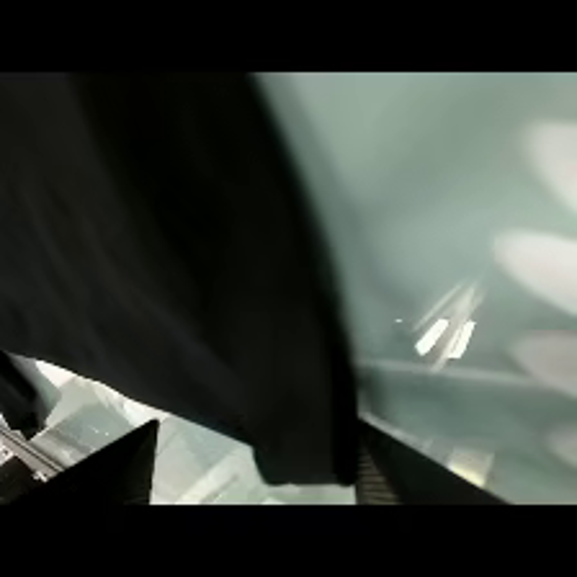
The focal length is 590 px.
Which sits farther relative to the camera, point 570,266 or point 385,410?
point 385,410

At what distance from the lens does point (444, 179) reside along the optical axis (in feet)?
0.331

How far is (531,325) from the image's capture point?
0.108 m

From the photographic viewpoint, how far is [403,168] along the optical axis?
10.5cm

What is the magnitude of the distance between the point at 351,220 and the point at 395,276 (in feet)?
0.049

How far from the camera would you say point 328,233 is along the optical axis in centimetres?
12.9

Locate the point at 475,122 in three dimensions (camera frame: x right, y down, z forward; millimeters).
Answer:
(35, -31, 92)

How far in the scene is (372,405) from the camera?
0.159 meters

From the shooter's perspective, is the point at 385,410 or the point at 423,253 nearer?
the point at 423,253

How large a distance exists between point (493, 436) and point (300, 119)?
8.2cm

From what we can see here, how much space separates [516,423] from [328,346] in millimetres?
46

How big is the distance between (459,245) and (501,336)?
0.069 ft

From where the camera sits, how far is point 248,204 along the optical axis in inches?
5.22

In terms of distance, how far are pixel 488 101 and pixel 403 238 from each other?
31 mm

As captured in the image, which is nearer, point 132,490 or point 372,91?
point 372,91

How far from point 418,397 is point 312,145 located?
0.066m

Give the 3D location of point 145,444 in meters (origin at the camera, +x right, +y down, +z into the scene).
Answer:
(-0.030, 0.036, 0.172)

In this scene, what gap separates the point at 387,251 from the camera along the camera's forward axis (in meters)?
0.121

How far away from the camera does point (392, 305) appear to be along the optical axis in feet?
0.425

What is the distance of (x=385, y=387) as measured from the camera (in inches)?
5.91

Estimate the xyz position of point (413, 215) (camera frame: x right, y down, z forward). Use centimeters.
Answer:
(3.0, -2.0, 10.9)
